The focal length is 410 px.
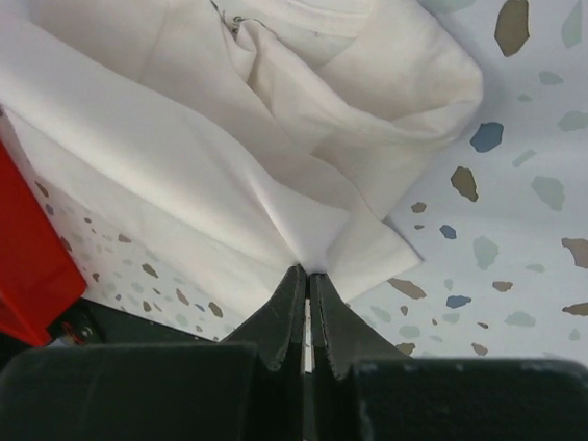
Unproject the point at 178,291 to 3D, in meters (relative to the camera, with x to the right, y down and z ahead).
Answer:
(-0.110, 0.068, 0.394)

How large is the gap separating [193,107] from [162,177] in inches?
3.26

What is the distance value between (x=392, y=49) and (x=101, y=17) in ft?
0.57

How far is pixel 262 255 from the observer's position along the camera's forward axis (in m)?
0.16

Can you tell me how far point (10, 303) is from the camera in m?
0.41

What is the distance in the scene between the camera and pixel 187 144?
173 millimetres

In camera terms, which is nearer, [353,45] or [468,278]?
[353,45]

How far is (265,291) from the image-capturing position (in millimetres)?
308

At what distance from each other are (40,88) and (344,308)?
6.27 inches

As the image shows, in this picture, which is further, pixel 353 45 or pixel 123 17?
pixel 123 17

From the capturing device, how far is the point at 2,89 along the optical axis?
0.570 ft

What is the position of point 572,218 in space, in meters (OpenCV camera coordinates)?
(0.128, -0.001, 0.181)

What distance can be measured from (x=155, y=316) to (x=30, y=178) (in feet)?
0.61

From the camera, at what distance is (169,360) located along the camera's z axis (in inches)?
1.32

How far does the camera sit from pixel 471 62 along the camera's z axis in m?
0.16

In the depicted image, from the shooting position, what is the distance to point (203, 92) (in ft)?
0.76

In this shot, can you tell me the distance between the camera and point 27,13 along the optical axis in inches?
11.15

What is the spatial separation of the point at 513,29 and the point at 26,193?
44.6cm

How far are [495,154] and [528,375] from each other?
174 millimetres

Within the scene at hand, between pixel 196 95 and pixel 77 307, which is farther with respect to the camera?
pixel 77 307

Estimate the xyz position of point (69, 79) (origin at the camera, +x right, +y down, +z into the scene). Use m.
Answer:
(-0.096, -0.060, 0.179)

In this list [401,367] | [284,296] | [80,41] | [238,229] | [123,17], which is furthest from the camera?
[80,41]

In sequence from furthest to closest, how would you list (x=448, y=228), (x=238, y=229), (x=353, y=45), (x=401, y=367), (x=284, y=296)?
(x=448, y=228) > (x=353, y=45) > (x=238, y=229) > (x=284, y=296) > (x=401, y=367)
